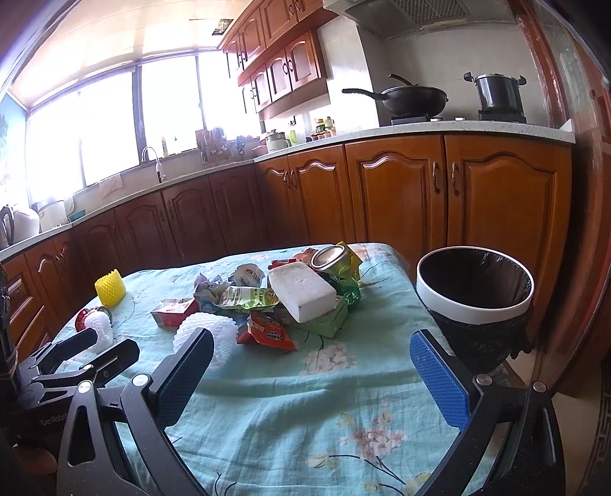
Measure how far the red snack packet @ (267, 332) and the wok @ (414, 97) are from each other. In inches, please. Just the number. 41.1
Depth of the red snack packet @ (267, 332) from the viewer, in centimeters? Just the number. 27.7
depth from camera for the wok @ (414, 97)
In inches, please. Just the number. 29.5
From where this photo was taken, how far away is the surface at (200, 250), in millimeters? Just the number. 1539
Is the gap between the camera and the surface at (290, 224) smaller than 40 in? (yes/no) no
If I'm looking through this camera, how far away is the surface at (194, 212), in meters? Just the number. 1.460
